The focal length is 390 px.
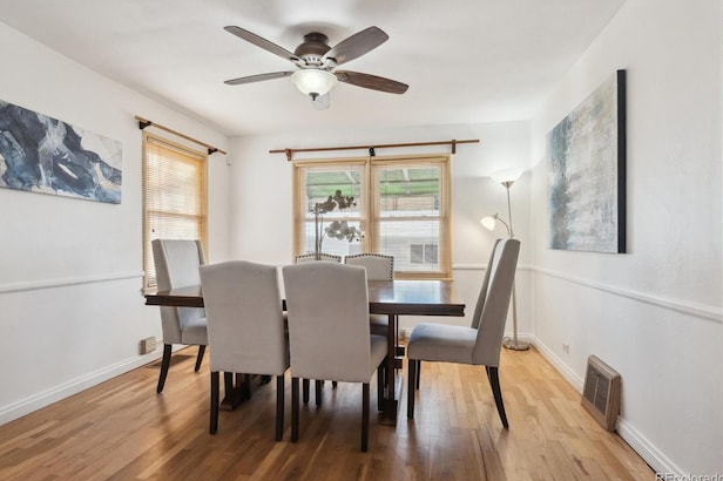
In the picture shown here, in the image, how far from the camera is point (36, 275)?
8.48ft

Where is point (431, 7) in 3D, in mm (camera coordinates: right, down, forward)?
(390, -1306, 2199)

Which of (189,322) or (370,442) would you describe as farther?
(189,322)

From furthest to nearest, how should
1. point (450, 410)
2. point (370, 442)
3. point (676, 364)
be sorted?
point (450, 410)
point (370, 442)
point (676, 364)

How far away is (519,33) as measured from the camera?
8.24 ft

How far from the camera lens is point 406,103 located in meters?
3.83

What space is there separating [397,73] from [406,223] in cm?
193

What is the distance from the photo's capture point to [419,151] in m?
4.57

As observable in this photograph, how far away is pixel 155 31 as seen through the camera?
7.92ft

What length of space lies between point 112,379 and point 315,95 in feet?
8.99

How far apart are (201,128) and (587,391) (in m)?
4.38

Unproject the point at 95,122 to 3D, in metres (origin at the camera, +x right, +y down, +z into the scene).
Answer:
(-2.10, -0.93, 3.06)

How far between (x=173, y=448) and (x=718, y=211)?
270 centimetres

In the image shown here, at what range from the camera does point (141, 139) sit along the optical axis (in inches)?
139

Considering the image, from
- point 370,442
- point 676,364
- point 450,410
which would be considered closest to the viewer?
point 676,364

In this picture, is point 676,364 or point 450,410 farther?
point 450,410

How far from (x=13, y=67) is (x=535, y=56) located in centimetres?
350

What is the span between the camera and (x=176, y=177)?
4072 mm

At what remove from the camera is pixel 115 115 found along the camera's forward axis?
3.25 meters

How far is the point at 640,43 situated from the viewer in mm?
2067

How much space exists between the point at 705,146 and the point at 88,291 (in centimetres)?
381

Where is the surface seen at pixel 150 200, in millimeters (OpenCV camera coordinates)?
(-1996, -384, 3684)

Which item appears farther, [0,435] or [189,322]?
[189,322]
